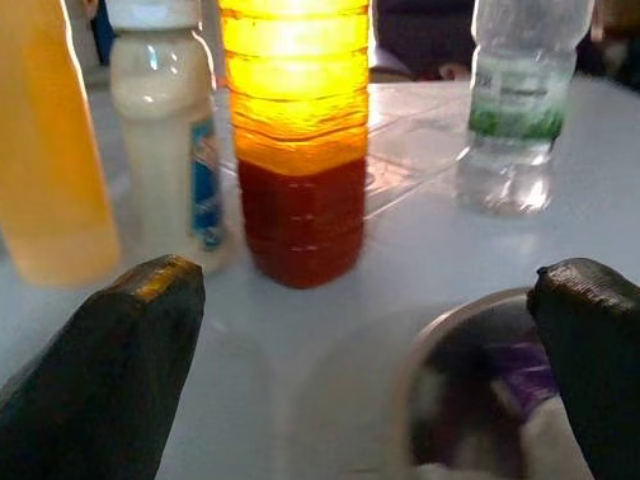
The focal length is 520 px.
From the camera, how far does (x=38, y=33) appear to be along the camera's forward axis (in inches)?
8.35

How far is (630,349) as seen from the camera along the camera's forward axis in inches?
2.69

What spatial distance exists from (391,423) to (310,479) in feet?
0.113

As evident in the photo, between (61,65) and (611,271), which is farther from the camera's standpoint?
(61,65)

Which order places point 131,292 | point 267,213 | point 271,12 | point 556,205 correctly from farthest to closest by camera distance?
point 556,205
point 267,213
point 271,12
point 131,292

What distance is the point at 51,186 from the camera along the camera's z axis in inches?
9.42

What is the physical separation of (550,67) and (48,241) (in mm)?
291

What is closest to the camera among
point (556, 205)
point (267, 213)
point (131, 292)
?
point (131, 292)

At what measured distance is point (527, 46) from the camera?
0.988ft

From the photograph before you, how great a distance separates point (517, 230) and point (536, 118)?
0.070 m

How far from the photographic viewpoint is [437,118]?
0.565m

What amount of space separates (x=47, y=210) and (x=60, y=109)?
0.156 feet

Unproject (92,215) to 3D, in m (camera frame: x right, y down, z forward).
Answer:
(-0.118, -0.013, 0.261)

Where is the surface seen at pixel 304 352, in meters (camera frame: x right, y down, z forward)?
(-0.008, 0.049, 0.221)

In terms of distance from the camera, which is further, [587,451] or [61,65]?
[61,65]

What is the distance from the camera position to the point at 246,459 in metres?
0.174

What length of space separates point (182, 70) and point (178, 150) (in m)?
0.036

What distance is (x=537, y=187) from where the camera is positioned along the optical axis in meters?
0.328

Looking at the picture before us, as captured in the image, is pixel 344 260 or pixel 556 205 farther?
pixel 556 205

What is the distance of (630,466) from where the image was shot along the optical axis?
6.9 cm

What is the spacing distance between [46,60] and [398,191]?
247 millimetres

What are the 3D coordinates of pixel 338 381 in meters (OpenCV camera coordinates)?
(0.007, 0.057, 0.203)

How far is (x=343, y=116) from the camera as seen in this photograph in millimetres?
235
